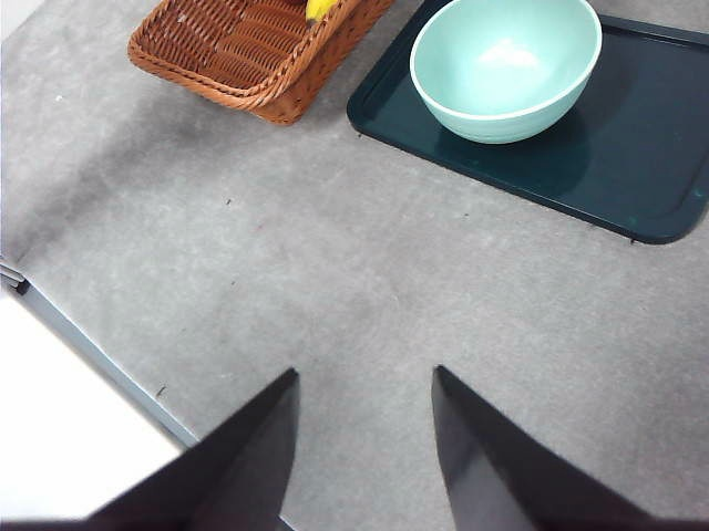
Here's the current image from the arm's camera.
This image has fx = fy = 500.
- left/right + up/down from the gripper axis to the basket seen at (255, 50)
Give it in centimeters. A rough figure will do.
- 10 cm left and 9 cm up
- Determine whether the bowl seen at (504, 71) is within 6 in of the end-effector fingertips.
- no
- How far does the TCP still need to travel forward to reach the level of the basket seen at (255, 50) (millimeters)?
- 419 mm
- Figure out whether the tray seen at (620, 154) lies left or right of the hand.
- right
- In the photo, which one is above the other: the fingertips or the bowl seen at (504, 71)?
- the bowl seen at (504, 71)
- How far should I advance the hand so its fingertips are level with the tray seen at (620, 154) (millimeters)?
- 227 mm
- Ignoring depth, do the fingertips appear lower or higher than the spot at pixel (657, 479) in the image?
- higher
